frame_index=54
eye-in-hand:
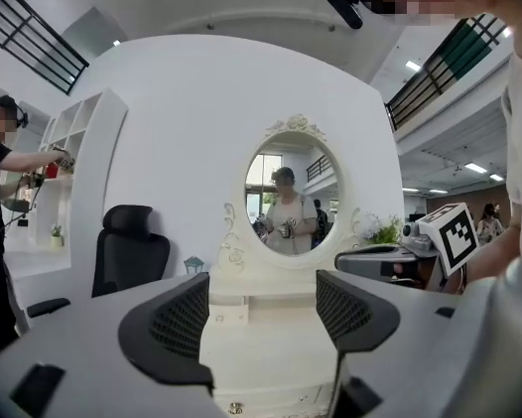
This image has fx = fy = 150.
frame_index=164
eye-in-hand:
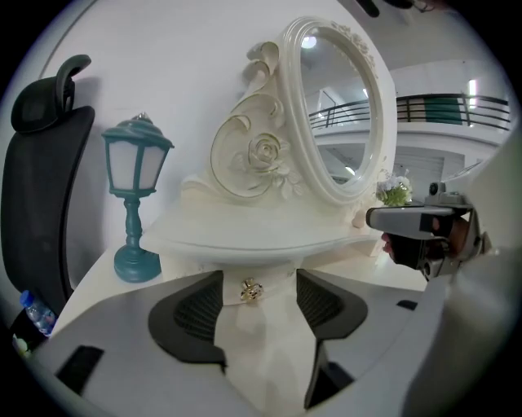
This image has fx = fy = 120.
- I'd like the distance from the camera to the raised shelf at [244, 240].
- around 10.2 cm
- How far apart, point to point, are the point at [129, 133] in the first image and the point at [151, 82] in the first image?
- around 43.7 cm
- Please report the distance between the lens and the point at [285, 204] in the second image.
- around 25.6 cm
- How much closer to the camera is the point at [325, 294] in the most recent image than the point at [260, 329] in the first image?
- 36.3 cm
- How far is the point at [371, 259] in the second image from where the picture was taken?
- around 32.4 cm
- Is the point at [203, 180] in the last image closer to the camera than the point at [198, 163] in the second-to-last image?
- yes
